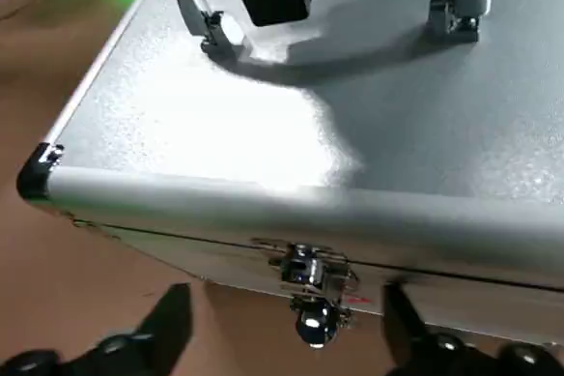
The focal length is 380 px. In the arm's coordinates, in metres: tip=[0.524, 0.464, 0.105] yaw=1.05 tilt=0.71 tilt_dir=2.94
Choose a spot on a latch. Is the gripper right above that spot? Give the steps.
Latch: at (312, 273)
Where the gripper would land: (289, 290)
Error right in the picture ≈ 0.017 m
Error up in the picture ≈ -0.001 m
Picture right, in the arm's axes = (cos(yaw), sin(yaw)) = (cos(1.05), sin(1.05)) = (0.498, 0.867)
Picture up, in the arm's axes = (-sin(yaw), cos(yaw)) = (-0.867, 0.498)
Move = error right × picture right + error up × picture up = 0.017 × (0.498, 0.867) + (-0.001) × (-0.867, 0.498) = (0.009, 0.014) m
New position = tip + move = (0.524, 0.464) + (0.009, 0.014) = (0.533, 0.478) m
Distance to move = √(0.009² + 0.014²) = 0.017 m
Lined up (within 0.02 m)? 0.017 < 0.02, so yes
